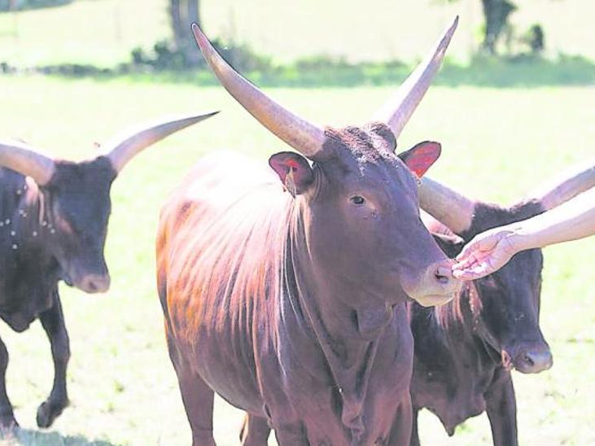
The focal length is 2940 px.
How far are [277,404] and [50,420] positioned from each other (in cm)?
556

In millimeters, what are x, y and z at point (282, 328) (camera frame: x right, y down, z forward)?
(-55, 395, 11017)

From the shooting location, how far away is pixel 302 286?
426 inches

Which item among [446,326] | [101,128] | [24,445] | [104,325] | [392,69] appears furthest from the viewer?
[392,69]

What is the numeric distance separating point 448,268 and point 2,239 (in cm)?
770

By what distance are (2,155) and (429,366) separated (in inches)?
169

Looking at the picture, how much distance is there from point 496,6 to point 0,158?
57.8 meters

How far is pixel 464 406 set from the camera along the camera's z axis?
12.9 meters

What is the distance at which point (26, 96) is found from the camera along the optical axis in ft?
177

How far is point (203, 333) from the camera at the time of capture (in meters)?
12.7

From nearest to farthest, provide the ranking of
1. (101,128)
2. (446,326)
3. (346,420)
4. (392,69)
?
(346,420)
(446,326)
(101,128)
(392,69)

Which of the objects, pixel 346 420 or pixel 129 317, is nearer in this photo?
pixel 346 420

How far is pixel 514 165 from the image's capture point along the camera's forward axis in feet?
117

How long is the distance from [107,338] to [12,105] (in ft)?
101

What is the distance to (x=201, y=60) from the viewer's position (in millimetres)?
71220

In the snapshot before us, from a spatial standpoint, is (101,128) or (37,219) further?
(101,128)

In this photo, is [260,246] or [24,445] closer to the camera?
[260,246]

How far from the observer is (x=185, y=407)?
1459 centimetres

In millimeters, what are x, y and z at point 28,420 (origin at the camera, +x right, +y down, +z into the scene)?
(-1578, 1156, 17254)

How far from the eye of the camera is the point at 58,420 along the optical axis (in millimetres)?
17174

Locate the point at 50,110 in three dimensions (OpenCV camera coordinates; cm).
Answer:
(-417, -191, 4983)

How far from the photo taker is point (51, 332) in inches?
677

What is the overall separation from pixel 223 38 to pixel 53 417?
5595cm
